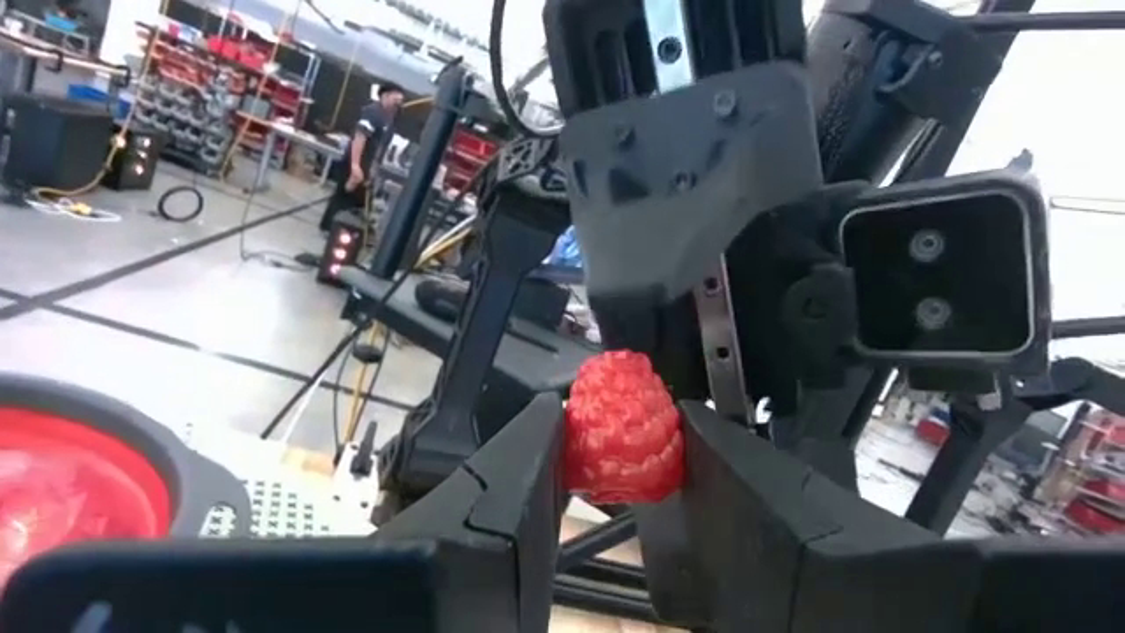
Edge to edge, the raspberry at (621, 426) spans 2 centimetres.
